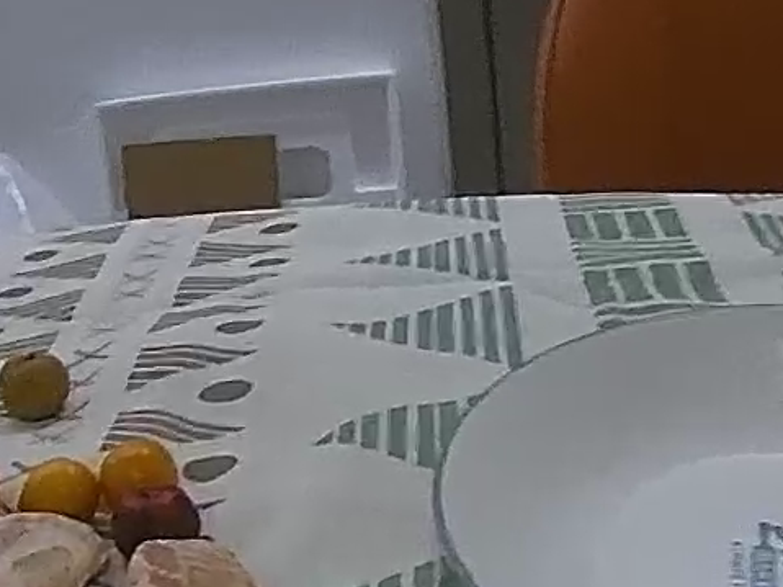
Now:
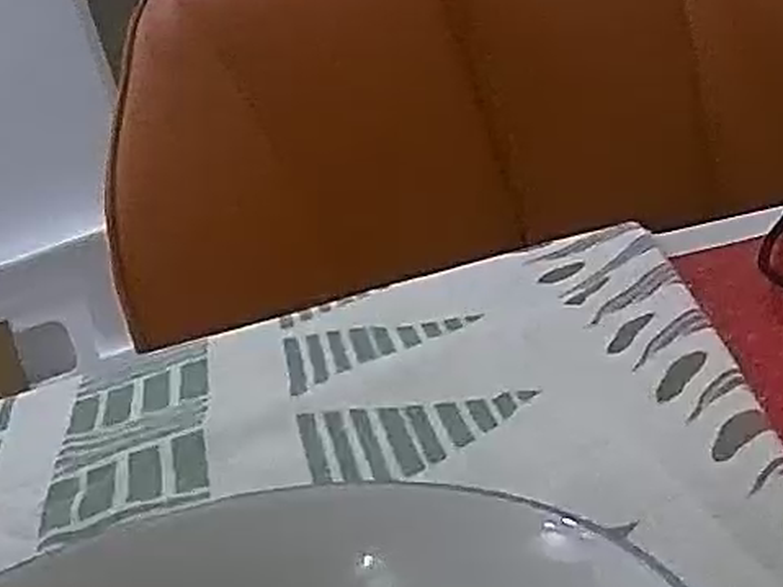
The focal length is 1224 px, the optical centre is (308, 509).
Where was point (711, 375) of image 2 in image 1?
out of view
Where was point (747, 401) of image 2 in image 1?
out of view
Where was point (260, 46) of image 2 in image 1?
out of view
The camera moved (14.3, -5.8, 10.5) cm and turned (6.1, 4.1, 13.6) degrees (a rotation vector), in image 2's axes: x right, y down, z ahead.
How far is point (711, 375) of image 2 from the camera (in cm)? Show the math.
In image 1: out of view, so can't triangulate
Depth ≈ 29.9 cm
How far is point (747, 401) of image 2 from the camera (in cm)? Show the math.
In image 1: out of view, so can't triangulate
Depth ≈ 27.7 cm
